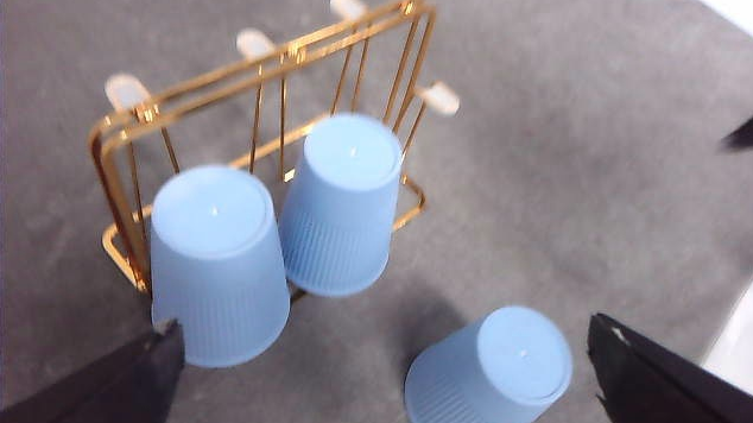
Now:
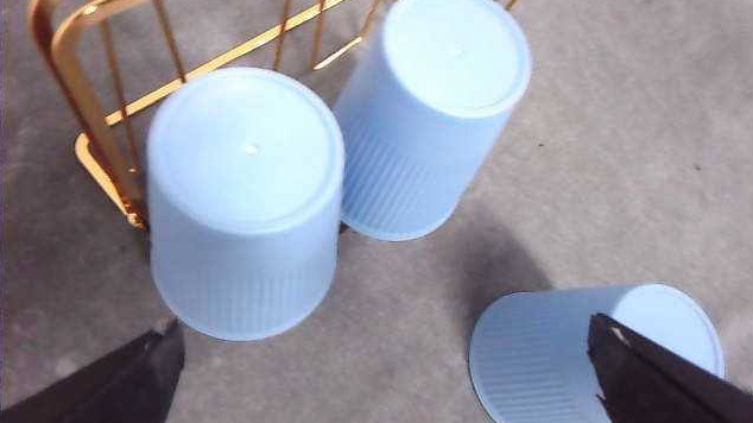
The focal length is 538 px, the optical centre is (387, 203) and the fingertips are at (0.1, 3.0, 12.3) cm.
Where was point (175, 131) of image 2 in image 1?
[167, 199]
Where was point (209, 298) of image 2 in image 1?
[189, 325]
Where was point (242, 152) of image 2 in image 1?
[209, 211]
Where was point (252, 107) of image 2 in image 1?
[217, 187]
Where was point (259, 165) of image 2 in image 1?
[219, 218]
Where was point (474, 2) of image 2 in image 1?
[363, 122]
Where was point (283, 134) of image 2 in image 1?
[235, 201]
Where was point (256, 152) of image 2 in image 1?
[217, 211]
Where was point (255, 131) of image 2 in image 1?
[218, 198]
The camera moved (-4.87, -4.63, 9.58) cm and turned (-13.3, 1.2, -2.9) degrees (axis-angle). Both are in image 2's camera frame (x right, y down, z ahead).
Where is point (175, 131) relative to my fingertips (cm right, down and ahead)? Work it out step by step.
Match in image 1: (167, 199)
Lens distortion: small
With the camera's turn undone = (167, 199) rotated by (13.3, -1.2, 2.9) degrees = (150, 59)
Parallax in y = 59 − 131 = -72 px
Pixels from centre = 59 − 203 = -144 px
Depth = (focal length × move down − pixels from centre × move ahead) / parallax = (538 × (-4.63) − (-144) × 9.58) / (-72) = (-2490.94 − (-1379.52)) / (-72) = -1111.42 / (-72) = 15.4 cm
Right of the camera = (x − centre x) × depth / focal length = (175 − 387) × 15.4 / 538 = -6.1 cm
Down from the camera = (y − centre y) × depth / focal length = (131 − 203) × 15.4 / 538 = -2.1 cm
From the fingertips = (right, down, depth) − fingertips = (-6.1, -2.1, 15.4) − (0.1, 3.0, 12.3) = (-6.2, -5.1, 3.1) cm
Between the fingers? no
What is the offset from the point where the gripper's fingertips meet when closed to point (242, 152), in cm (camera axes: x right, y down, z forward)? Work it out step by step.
Match in image 1: (209, 211)
Lens distortion: small
With the camera's turn undone = (209, 211) rotated by (13.3, -1.2, 2.9) degrees = (195, 74)
Parallax in y = 74 − 152 = -78 px
Pixels from centre = 74 − 203 = -129 px
Depth = (focal length × move down − pixels from centre × move ahead) / parallax = (538 × (-4.63) − (-129) × 9.58) / (-78) = (-2490.94 − (-1235.82)) / (-78) = -1255.12 / (-78) = 16.1 cm
Right of the camera = (x − centre x) × depth / focal length = (242 − 387) × 16.1 / 538 = -4.3 cm
Down from the camera = (y − centre y) × depth / focal length = (152 − 203) × 16.1 / 538 = -1.5 cm
From the fingertips = (right, down, depth) − fingertips = (-4.3, -1.5, 16.1) − (0.1, 3.0, 12.3) = (-4.4, -4.5, 3.8) cm
Between the fingers? no
